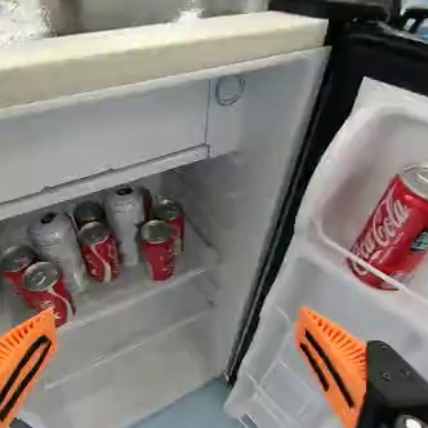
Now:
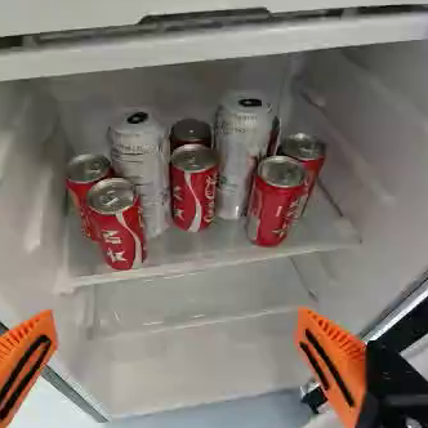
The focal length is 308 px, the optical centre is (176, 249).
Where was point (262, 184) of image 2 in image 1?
[145, 243]
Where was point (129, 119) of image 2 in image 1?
[42, 220]
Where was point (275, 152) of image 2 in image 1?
[151, 216]
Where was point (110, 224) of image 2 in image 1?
[43, 296]
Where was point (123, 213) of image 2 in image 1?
[52, 286]
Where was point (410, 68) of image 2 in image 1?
[213, 160]
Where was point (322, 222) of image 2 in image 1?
[197, 252]
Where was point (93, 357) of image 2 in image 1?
[49, 402]
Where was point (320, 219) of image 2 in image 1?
[195, 250]
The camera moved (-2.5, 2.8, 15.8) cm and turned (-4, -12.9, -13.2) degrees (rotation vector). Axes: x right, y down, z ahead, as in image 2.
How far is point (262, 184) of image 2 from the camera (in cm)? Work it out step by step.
Match in image 1: (145, 243)
Lens distortion: small
With the camera's turn undone = (145, 243) rotated by (4, 12.9, 13.2) degrees = (219, 223)
Shift in x = 219 − 262 = -43 px
Pixels from centre = 219 − 176 = 43 px
Depth = (focal length × move right − pixels from centre × move ahead) ÷ shift = (308 × (-2.5) − 43 × 15.8) ÷ (-43) = (-770 − 679.4) ÷ (-43) = -1449.4 ÷ (-43) = 33.7 cm
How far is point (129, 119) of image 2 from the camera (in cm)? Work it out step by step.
Match in image 1: (42, 220)
Lens distortion: small
With the camera's turn undone = (42, 220) rotated by (4, 12.9, 13.2) degrees = (128, 180)
Shift in y = 180 − 119 = 61 px
Pixels from centre = 180 − 249 = -69 px
Depth = (focal length × move down − pixels from centre × move ahead) ÷ shift = (308 × 2.8 − (-69) × 15.8) ÷ 61 = (862.4 − (-1090.2)) ÷ 61 = 1952.6 ÷ 61 = 32.0 cm
